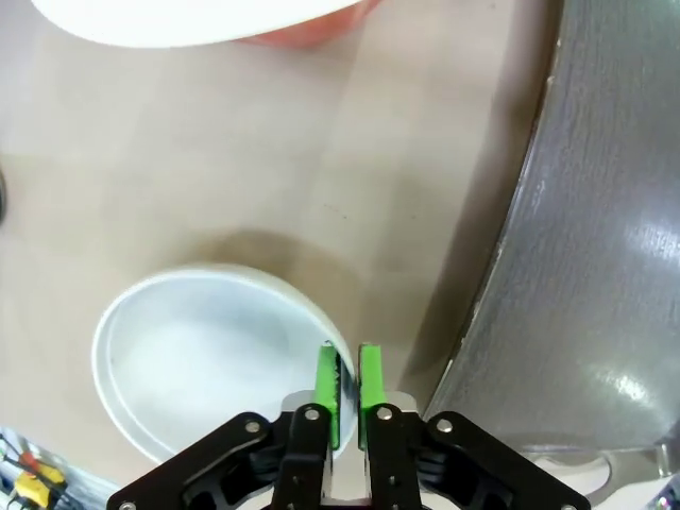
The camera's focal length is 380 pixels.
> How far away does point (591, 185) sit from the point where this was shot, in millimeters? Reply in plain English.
Along the camera's viewing axis, point (591, 185) is 149 millimeters out.
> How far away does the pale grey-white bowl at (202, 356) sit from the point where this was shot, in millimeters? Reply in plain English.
Along the camera's viewing axis, the pale grey-white bowl at (202, 356) is 169 millimeters out.
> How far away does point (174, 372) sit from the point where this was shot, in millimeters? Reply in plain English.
Along the camera's viewing axis, point (174, 372) is 167 millimeters out.
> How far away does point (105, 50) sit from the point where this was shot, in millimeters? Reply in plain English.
Along the camera's viewing axis, point (105, 50) is 135 millimeters out.
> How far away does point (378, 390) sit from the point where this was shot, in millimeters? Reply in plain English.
Along the camera's viewing axis, point (378, 390) is 115 millimeters out.
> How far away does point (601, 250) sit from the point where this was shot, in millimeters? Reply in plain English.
Along the camera's viewing axis, point (601, 250) is 160 millimeters out.
